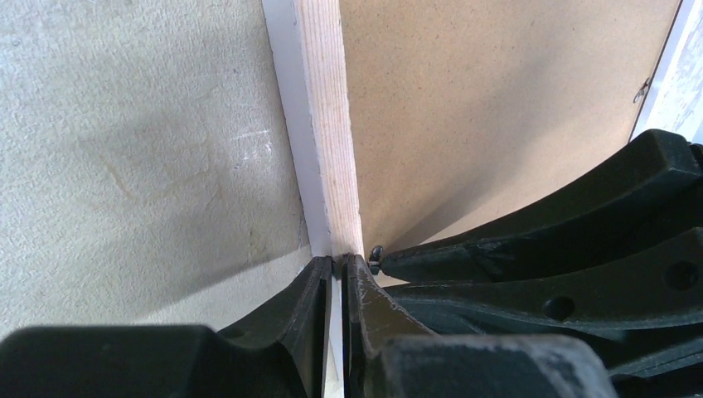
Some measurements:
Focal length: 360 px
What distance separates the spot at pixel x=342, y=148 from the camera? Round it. About 13 centimeters
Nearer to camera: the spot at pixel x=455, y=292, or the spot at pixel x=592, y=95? The spot at pixel x=455, y=292
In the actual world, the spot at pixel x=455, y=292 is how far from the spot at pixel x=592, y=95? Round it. About 20 centimeters
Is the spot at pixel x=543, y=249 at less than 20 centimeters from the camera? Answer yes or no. Yes
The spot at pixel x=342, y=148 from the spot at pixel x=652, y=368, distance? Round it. About 12 centimeters
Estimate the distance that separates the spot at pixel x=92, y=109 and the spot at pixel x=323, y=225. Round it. About 8 centimeters
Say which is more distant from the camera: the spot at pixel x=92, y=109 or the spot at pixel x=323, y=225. The spot at pixel x=323, y=225
